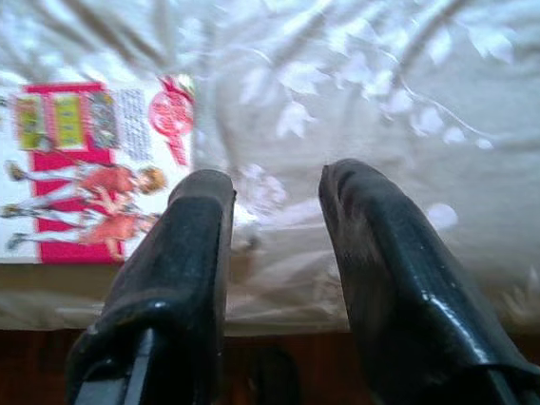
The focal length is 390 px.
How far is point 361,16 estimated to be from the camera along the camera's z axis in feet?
1.08

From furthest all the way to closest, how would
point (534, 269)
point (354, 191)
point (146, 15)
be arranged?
point (146, 15) → point (534, 269) → point (354, 191)

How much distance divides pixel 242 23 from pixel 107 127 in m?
0.15

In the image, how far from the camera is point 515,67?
0.31 m

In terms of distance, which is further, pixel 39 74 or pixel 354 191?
pixel 39 74

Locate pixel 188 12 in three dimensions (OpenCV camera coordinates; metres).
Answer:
(-0.072, -0.166, 0.335)

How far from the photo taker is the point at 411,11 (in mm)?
328

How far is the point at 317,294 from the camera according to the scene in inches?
12.15

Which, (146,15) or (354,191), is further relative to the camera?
(146,15)

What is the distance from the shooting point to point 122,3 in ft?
1.11

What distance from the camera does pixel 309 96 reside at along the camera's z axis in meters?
0.32

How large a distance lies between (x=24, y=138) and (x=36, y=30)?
4.18 inches

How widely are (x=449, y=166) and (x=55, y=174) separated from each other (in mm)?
316

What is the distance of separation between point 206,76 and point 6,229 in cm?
20.3

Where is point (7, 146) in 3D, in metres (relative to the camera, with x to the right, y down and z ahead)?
(-0.215, -0.045, 0.314)

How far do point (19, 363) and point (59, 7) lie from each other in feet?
2.62

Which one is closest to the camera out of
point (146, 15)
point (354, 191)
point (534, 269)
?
point (354, 191)

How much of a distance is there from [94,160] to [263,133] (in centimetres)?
13.8

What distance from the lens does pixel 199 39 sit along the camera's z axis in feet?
1.08

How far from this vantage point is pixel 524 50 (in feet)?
1.03

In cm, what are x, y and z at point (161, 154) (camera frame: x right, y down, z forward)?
(-8.7, -3.8, 30.4)

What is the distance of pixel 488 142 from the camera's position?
11.97 inches
